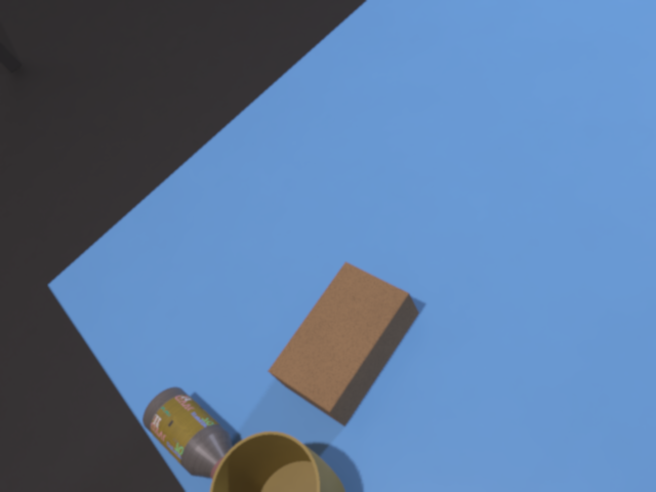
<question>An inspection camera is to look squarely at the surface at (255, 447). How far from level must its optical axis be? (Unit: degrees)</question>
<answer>0 degrees</answer>
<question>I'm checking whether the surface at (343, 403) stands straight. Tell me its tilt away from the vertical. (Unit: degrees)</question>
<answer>0 degrees</answer>
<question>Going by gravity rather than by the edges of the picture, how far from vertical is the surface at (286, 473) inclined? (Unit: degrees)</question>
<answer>89 degrees</answer>
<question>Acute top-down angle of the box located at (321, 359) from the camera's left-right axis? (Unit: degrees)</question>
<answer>53 degrees</answer>
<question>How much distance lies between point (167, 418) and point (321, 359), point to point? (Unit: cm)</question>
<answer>16.6 cm</answer>
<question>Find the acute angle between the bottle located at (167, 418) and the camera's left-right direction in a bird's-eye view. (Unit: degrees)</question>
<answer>42 degrees</answer>
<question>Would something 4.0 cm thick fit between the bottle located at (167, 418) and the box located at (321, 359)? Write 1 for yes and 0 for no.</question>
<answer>1</answer>
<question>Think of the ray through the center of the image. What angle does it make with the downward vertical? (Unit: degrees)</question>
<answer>36 degrees</answer>
